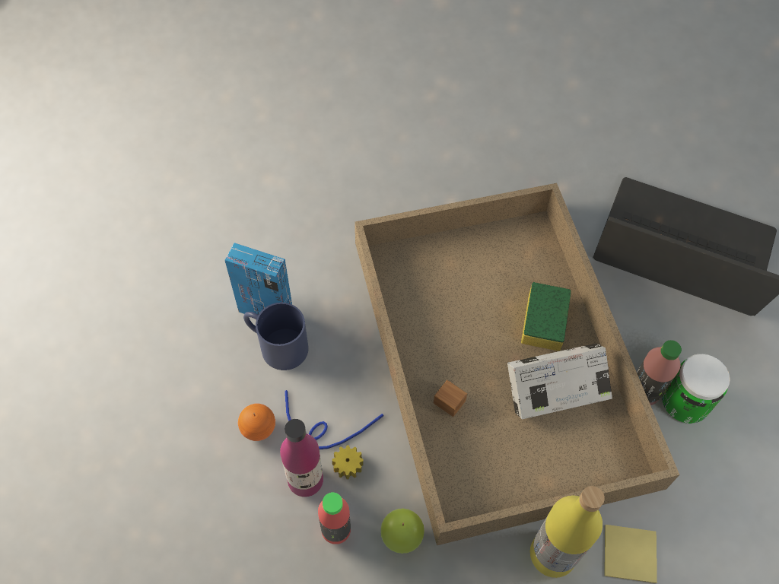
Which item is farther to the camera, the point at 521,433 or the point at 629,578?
the point at 521,433

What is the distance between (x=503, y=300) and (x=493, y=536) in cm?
44.3

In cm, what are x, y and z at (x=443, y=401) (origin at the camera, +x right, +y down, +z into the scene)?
(9.3, 18.9, 152.9)

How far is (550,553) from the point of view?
52.29 inches

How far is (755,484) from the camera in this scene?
1502 mm

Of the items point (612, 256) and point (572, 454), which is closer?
point (572, 454)

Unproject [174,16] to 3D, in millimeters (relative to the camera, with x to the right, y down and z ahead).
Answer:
(-492, -631, 2039)

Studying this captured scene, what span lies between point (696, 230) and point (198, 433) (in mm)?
1022

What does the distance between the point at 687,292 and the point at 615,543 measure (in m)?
0.512

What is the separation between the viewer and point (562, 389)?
152.4cm

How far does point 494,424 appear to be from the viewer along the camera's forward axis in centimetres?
154.6

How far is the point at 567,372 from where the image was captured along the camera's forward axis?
1521mm

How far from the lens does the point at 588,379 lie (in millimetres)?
1529

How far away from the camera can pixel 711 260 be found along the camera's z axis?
151.3cm

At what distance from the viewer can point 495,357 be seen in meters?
1.611

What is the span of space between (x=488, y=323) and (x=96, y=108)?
95.7 centimetres

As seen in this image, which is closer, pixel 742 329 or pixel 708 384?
pixel 708 384

